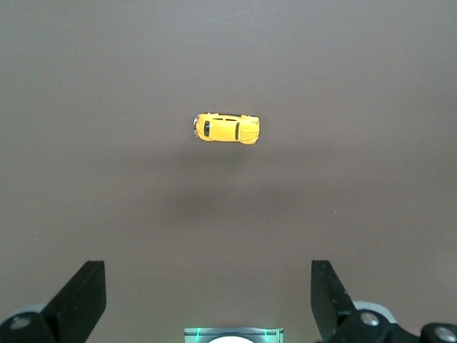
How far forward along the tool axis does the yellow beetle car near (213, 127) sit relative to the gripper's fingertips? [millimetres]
410 mm
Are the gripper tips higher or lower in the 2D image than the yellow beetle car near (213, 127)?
lower
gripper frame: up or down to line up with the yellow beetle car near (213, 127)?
up
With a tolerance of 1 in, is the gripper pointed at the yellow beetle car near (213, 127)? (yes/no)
no
